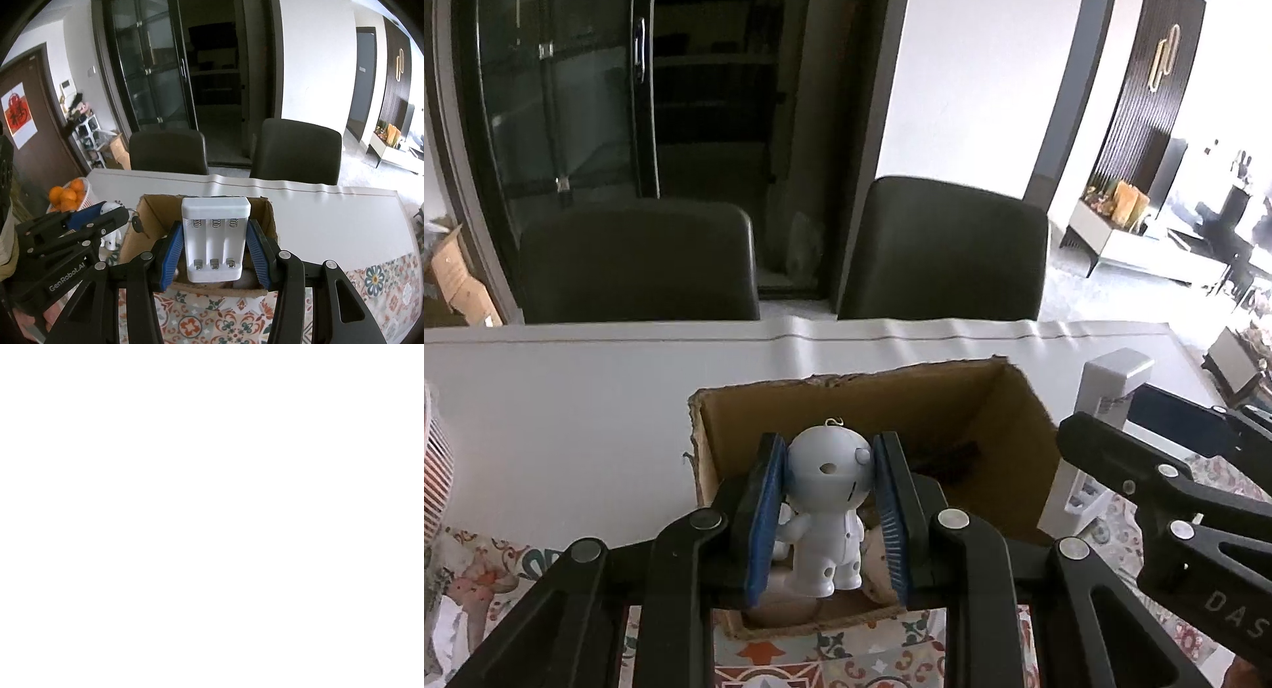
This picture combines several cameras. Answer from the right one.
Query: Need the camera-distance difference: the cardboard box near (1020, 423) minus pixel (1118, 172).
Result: -184.2 centimetres
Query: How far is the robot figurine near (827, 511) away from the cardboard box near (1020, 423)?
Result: 22.8 centimetres
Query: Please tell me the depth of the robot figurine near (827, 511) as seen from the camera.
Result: 10.6 centimetres
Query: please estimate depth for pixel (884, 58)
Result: 94.2 centimetres
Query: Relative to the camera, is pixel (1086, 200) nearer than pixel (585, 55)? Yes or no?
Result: No
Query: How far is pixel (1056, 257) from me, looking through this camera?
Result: 239.7 centimetres
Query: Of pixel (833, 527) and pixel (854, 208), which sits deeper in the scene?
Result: Pixel (854, 208)
